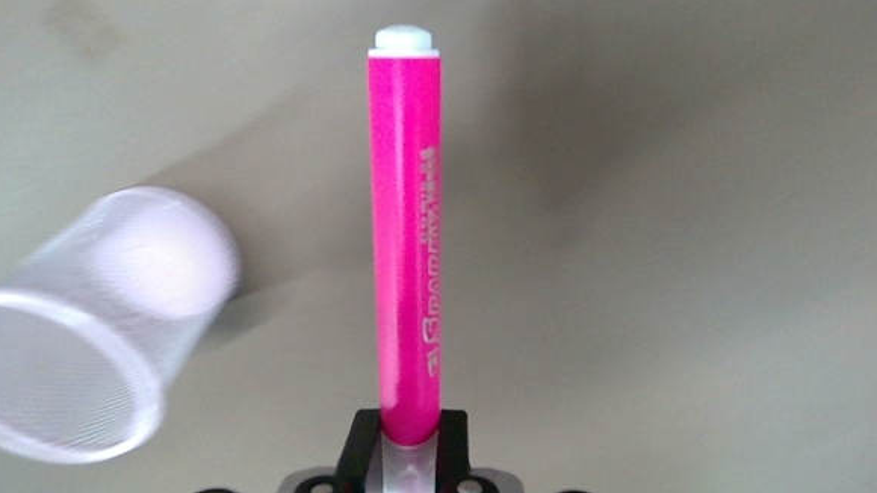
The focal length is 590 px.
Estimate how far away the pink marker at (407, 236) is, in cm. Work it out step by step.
True size: about 1.4 cm
Endpoints: (374, 237), (440, 236)
Apparent size = sqrt((440 - 374)^2 + (237 - 236)^2) = 66 px
Depth = focal length * true size / apparent size = 590 * 1.4 / 66 = 12.5 cm
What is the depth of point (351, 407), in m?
0.36
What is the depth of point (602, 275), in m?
0.30
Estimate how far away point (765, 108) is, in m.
0.26
